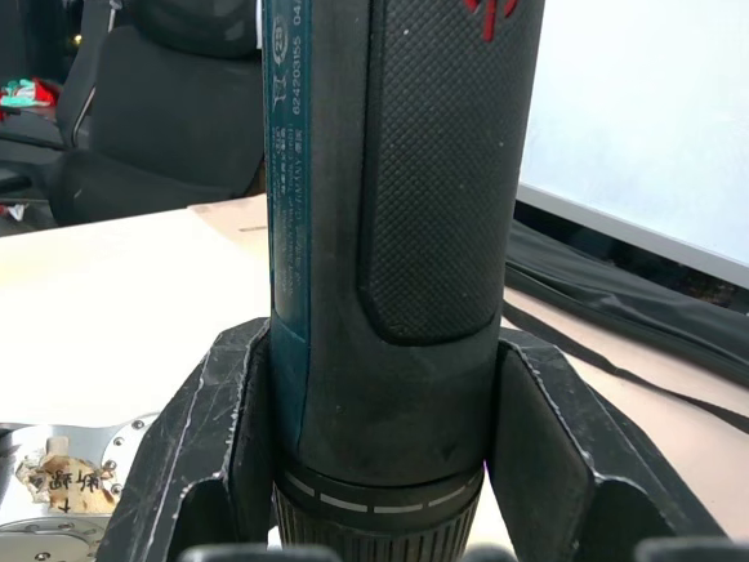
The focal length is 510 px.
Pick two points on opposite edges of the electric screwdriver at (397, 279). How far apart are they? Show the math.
Physical size ≈ 3.2 cm
Opposite edges: (272, 279), (502, 279)
Size in the image = 502 - 272 = 230 px
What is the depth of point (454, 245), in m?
0.064
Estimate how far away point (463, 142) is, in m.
0.061
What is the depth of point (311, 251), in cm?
6.5
